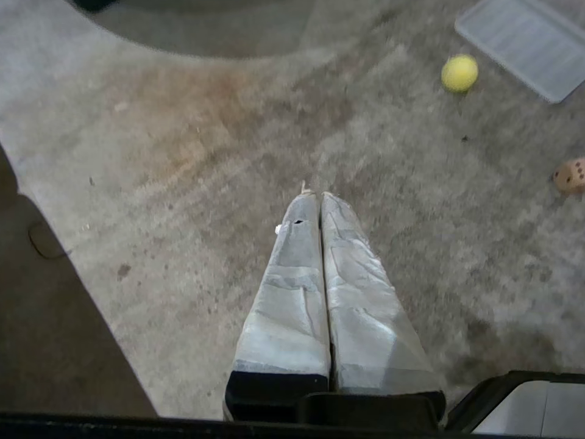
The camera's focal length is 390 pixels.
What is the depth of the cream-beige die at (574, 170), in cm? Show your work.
True size ≈ 5.7 cm
Edges: (569, 160), (583, 190)
Apparent size = sqrt((583 - 569)^2 + (190 - 160)^2) = 33 px
Distance = focal length * true size / apparent size = 390 * 5.7 / 33 = 67.4 cm
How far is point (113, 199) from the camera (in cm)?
72.9
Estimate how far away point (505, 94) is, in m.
0.77
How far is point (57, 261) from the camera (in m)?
0.69
